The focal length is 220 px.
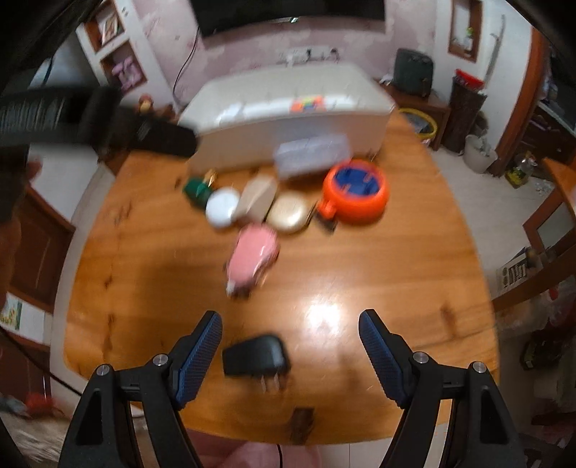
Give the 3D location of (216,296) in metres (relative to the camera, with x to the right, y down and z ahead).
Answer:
(-0.080, 0.045, 0.226)

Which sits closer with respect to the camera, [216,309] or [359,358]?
[359,358]

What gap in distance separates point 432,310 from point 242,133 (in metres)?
0.301

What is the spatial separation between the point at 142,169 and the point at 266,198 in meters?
0.341

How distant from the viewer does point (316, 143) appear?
22.7 centimetres

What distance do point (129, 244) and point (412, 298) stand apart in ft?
1.269

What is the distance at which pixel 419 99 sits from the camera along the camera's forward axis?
2.958 ft

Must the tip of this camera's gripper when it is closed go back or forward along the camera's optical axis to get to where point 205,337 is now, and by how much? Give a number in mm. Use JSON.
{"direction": "back", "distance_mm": 40}

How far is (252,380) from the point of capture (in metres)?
0.184

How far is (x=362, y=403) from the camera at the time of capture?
162mm

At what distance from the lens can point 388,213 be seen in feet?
0.806

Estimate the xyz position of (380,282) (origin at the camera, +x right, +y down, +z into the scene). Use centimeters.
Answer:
(9.0, 2.8, 21.1)

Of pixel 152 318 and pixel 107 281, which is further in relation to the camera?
pixel 107 281

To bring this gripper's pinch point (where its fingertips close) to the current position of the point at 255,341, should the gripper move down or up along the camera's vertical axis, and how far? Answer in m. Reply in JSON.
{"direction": "down", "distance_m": 0.037}

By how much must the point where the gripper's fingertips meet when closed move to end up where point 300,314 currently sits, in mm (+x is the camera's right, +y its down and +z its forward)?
(8, 21, 79)

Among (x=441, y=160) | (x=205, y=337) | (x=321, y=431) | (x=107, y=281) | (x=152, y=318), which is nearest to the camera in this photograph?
(x=205, y=337)

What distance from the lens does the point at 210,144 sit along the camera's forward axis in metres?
0.258

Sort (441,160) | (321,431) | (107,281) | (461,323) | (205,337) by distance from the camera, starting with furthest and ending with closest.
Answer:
(441,160), (107,281), (461,323), (321,431), (205,337)

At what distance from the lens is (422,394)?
0.174 ft

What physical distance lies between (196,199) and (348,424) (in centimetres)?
30.5

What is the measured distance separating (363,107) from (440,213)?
0.784 feet

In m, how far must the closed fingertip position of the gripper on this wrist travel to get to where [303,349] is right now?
0.082

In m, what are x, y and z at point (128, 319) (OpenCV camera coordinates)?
(-0.213, 0.085, 0.224)

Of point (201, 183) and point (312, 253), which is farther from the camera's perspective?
point (201, 183)

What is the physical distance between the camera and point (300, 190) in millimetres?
275

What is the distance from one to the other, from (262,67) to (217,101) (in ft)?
3.444

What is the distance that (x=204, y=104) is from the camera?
0.338 meters
